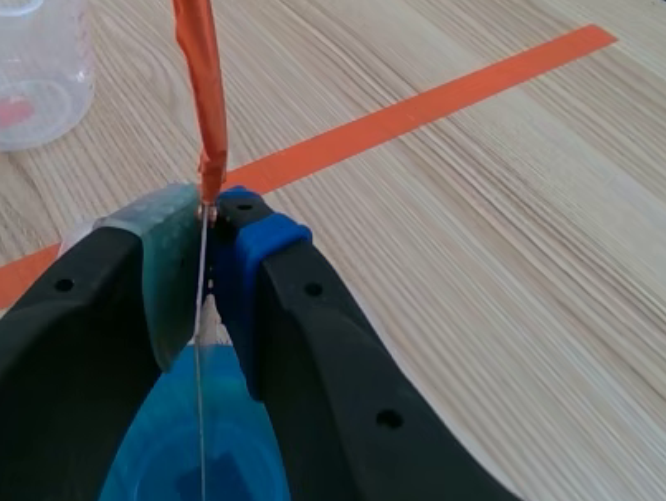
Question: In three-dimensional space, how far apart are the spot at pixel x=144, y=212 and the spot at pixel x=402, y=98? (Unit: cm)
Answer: I get 25.4 cm.

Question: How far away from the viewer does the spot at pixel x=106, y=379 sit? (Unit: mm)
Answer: 92 mm from the camera.

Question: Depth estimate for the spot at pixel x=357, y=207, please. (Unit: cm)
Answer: 29.3 cm from the camera.

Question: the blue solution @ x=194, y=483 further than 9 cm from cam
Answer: Yes

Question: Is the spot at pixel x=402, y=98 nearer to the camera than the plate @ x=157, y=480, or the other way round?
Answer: The plate @ x=157, y=480.

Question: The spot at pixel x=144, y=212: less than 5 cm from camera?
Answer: No

